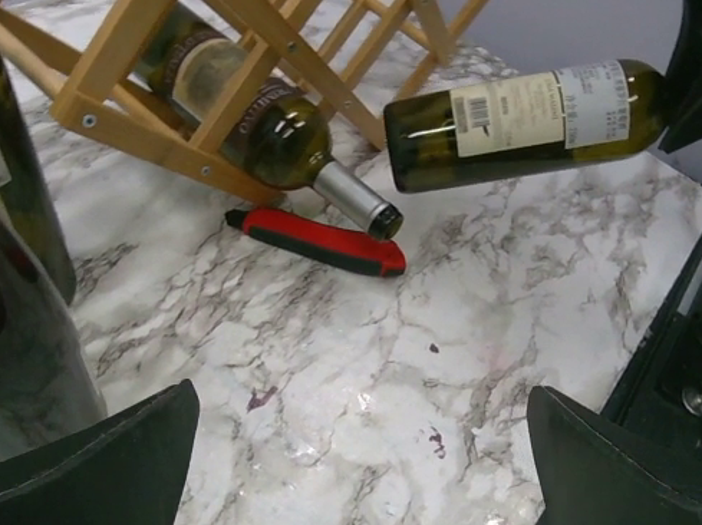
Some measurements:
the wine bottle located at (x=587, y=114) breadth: 70 mm
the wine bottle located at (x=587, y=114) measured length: 207 mm
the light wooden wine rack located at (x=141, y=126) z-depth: 332 mm
